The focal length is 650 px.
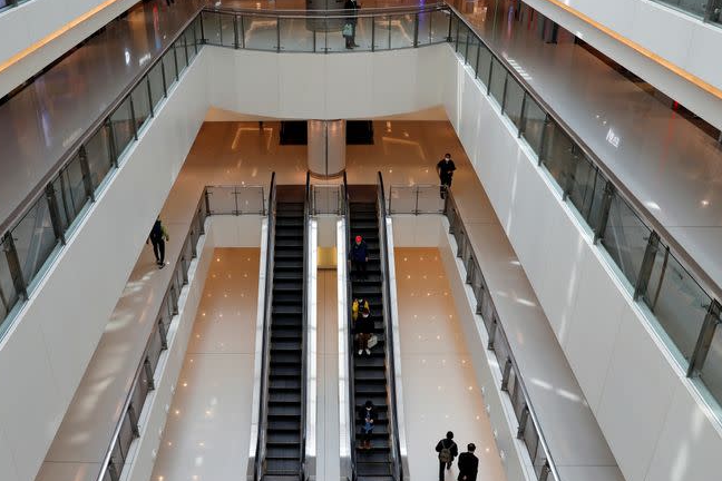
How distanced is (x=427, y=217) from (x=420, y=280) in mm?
1966

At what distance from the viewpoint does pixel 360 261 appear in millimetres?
14573

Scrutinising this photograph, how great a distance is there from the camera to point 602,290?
693 centimetres

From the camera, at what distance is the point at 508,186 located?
10.4 meters

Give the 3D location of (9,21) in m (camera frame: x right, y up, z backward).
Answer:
(-3.29, 2.05, -5.92)

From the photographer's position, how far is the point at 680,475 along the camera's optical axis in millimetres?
5361

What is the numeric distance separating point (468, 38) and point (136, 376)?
8764 millimetres

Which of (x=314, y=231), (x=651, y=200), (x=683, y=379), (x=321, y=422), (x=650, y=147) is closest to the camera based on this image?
(x=683, y=379)

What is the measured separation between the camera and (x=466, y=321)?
1290cm

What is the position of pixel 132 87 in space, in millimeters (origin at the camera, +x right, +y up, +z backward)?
(-3205, 2145, -8932)

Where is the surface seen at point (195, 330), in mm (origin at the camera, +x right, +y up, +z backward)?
(-3784, -2050, -14679)

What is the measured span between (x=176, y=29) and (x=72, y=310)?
9486mm

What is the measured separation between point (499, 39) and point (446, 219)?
168 inches

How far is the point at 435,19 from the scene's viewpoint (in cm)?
1443

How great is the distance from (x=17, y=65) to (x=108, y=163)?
1.93 metres

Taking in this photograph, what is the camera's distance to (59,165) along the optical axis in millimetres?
6553

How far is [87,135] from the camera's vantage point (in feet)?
23.8

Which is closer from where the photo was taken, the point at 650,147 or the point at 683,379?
the point at 683,379

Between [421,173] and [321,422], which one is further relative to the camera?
[421,173]

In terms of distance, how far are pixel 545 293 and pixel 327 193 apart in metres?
7.89

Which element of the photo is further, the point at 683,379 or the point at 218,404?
the point at 218,404

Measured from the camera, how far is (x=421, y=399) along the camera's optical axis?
12946 millimetres

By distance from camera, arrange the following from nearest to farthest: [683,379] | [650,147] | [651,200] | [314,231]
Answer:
[683,379] → [651,200] → [650,147] → [314,231]
